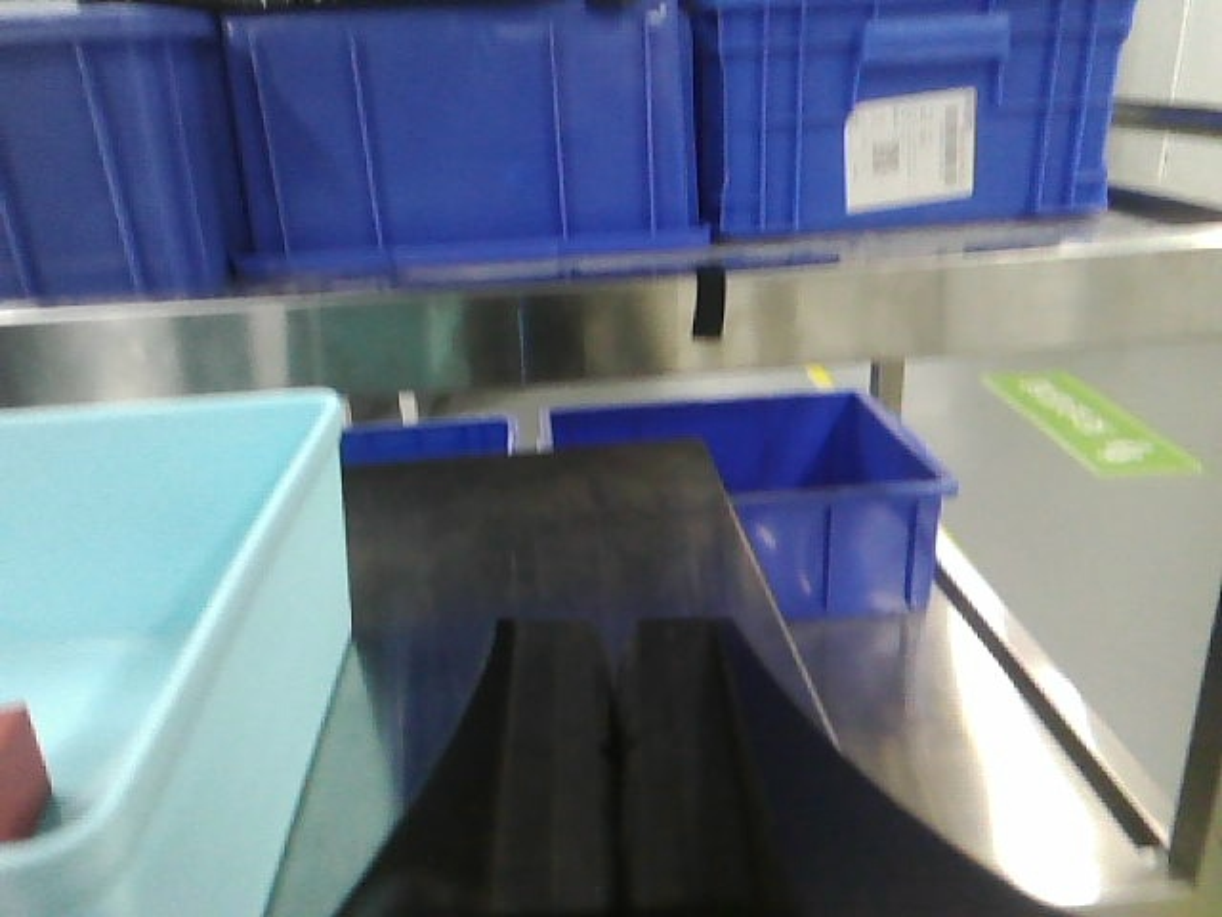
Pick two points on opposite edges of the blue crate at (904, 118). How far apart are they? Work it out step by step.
Actual span ≈ 28.7 cm
Edge pixels: (701, 118), (1108, 118)
Apparent span = 1108 − 701 = 407 px
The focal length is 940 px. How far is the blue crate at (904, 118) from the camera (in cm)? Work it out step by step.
Depth = focal length × actual span / apparent span = 940 × 28.7 / 407 = 66.3 cm
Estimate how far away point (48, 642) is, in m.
0.397
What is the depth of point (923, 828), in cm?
7.6
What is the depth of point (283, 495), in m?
0.300
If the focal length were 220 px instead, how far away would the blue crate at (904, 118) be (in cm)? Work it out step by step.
Depth = focal length × actual span / apparent span = 220 × 28.7 / 407 = 15.5 cm
